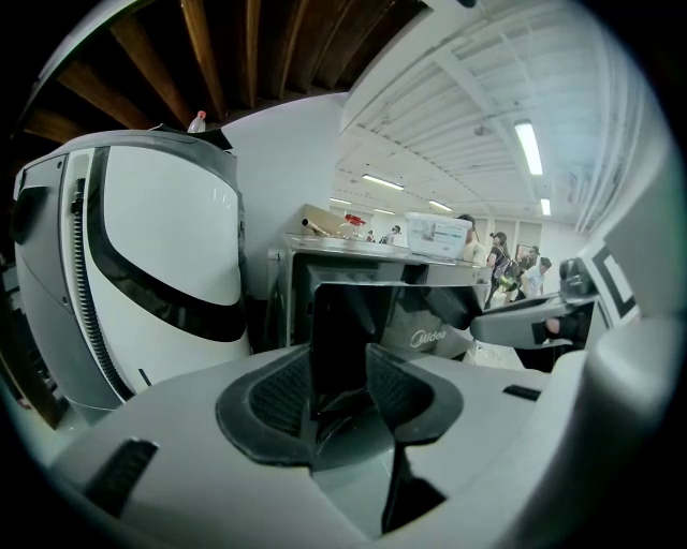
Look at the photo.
camera proximity point (364, 154) vs point (385, 173) ... Point (364, 154).
camera proximity point (368, 177) vs point (213, 284) ... Point (213, 284).
camera proximity point (283, 179) vs point (488, 213) ... Point (283, 179).
camera-to-point (298, 197) distance ... 1.49 meters.
